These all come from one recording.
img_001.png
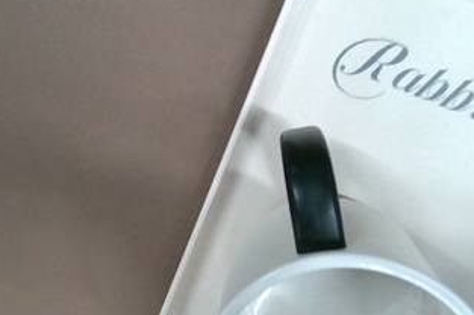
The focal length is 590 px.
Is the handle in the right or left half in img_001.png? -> right
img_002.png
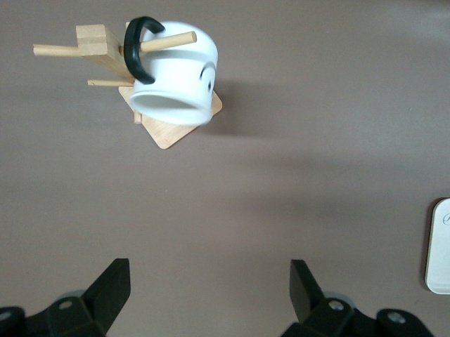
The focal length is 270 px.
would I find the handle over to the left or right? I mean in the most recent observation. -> left
